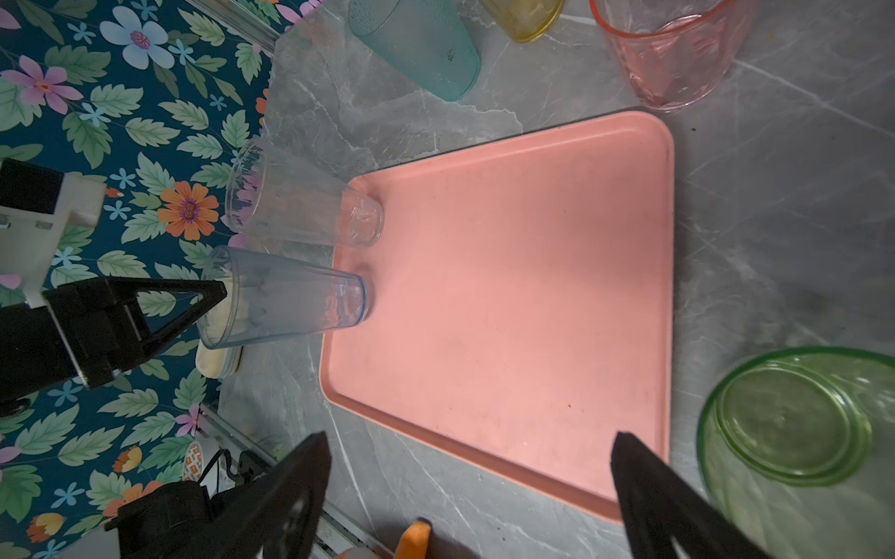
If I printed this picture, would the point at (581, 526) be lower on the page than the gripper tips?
yes
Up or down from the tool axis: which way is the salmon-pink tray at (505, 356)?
down
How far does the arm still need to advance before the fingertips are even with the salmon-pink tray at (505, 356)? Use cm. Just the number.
15
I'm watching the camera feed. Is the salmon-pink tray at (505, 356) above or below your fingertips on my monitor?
above
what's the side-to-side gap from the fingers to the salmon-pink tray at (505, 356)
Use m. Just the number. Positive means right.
0.04
